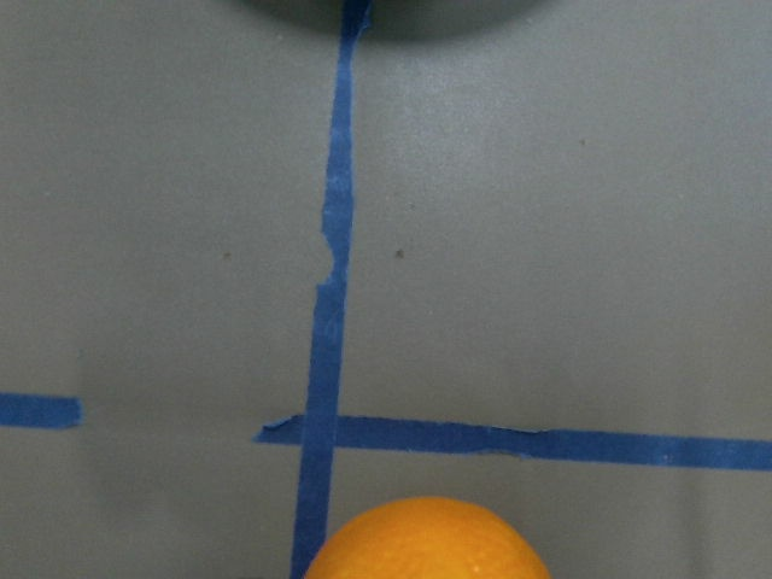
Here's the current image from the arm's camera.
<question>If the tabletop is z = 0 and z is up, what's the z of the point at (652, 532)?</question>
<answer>0.000 m</answer>
